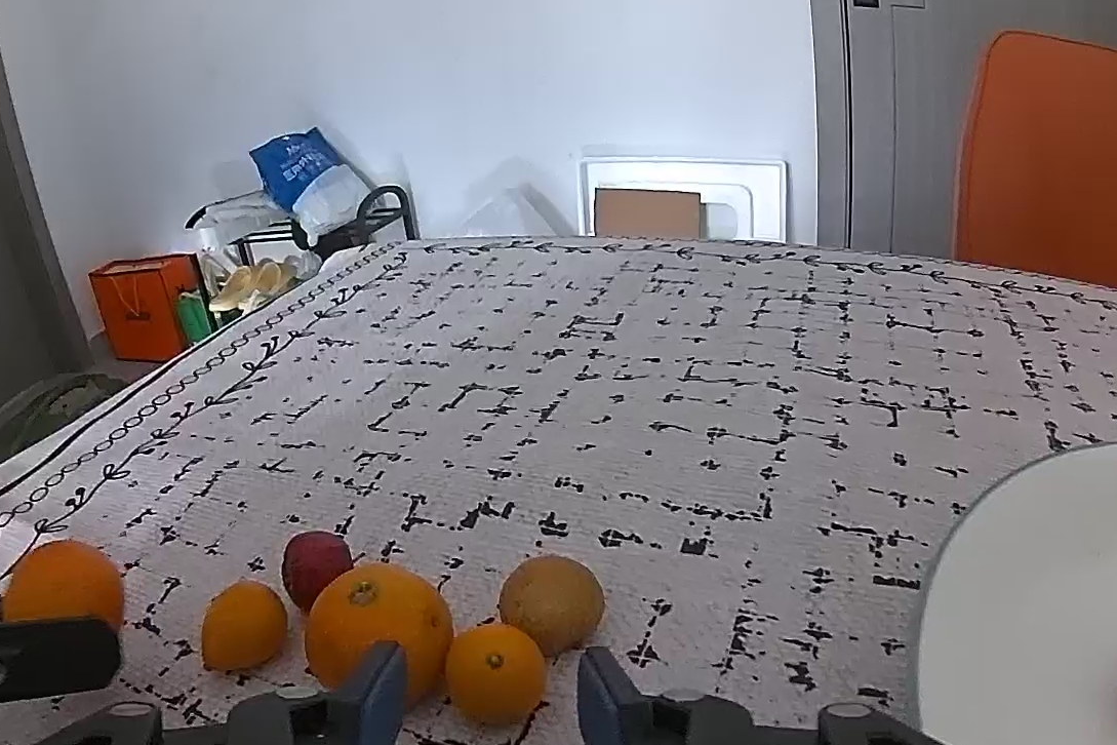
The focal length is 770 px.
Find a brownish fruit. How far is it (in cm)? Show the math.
Pixel: (317, 557)
Edges: (285, 589), (338, 536)
Apparent size = sqrt((338 - 285)^2 + (589 - 536)^2) = 75 px
Actual size ≈ 2.3 cm
Depth = focal length * actual size / apparent size = 770 * 2.3 / 75 = 23.6 cm
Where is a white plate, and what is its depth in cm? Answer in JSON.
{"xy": [1086, 552], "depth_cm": 16.0}
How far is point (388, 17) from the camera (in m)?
1.606
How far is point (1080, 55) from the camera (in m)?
0.465
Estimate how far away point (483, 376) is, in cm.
33.3
